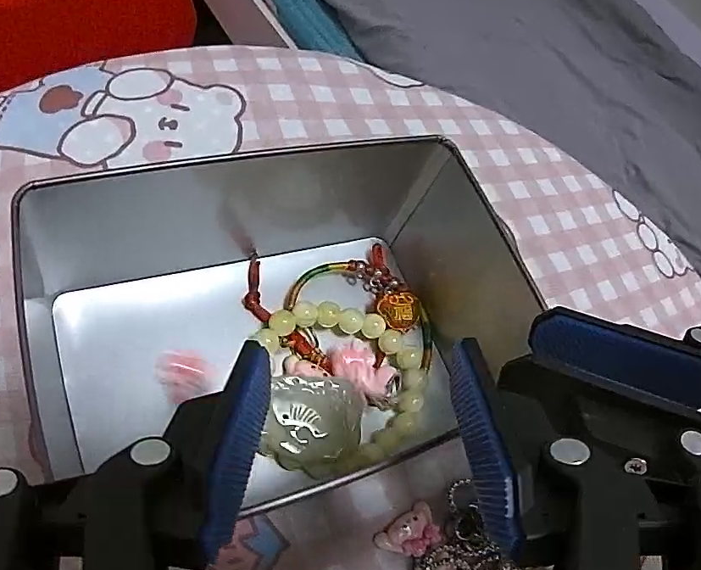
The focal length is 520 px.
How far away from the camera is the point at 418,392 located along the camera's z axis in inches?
7.72

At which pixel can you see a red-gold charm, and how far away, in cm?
[397,311], 20.3 cm

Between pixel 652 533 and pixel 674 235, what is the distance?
755mm

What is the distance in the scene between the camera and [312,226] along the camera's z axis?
0.196 meters

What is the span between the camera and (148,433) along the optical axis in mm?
161

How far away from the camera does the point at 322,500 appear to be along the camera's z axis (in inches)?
6.69

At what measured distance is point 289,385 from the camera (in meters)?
0.180

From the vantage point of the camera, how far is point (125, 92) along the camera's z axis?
0.220 meters

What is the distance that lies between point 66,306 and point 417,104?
216 mm

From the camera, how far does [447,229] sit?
18.7 cm

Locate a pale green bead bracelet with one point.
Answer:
(349, 322)

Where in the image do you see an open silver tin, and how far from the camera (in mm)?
(103, 250), 158 mm

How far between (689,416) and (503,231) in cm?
8.7

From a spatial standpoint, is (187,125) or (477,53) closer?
(187,125)

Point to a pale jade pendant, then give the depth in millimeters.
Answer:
(311, 420), 175 millimeters

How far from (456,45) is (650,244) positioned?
1.759 feet

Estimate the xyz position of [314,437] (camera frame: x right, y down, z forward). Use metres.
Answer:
(-0.012, 0.052, 0.173)

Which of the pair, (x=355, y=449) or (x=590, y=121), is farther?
(x=590, y=121)

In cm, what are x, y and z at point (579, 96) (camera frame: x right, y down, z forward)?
(37.0, -29.6, 74.9)

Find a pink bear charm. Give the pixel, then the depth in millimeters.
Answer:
(413, 530), 168 millimeters

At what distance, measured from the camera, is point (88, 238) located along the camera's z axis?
14.8 centimetres

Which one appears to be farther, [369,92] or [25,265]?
[369,92]
